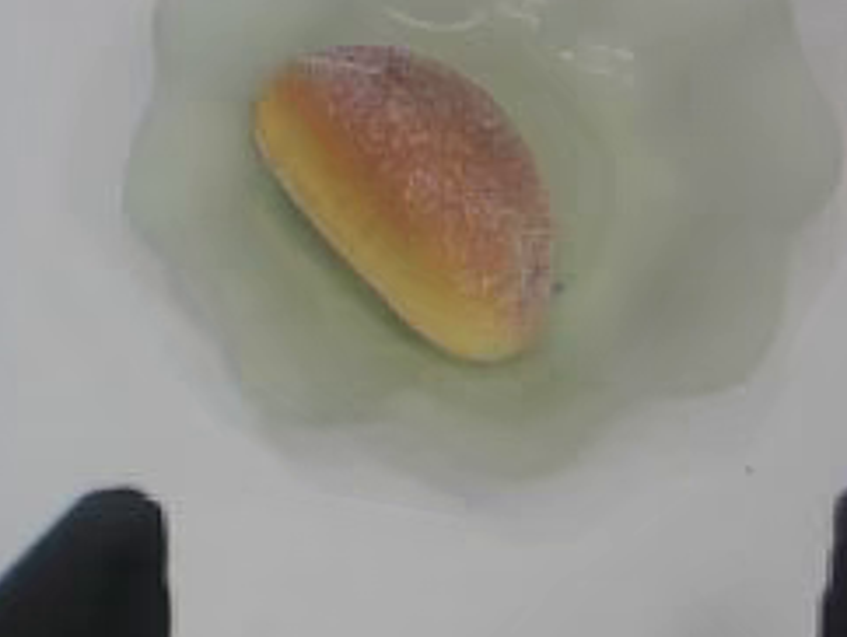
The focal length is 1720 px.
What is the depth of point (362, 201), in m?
0.516
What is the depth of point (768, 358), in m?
0.562
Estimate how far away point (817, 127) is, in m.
0.535
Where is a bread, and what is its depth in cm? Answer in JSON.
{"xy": [400, 159], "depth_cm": 51.0}
